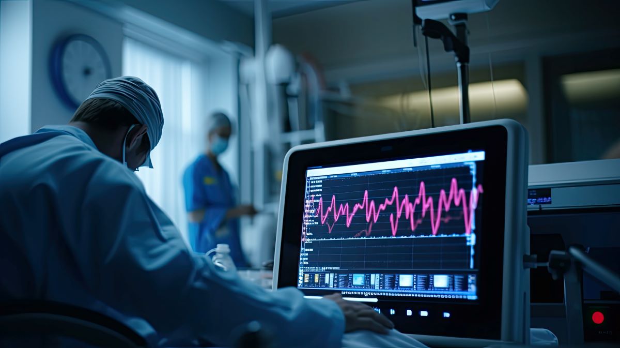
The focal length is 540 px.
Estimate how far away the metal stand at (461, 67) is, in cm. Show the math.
Endpoints: (457, 13), (463, 123)
Real span ≈ 25.8 cm
Apparent span = √((463 − 457)² + (123 − 13)²) = 110 px
Distance from the camera = focal length × real span / apparent span = 540 × 25.8 / 110 = 126.7 cm
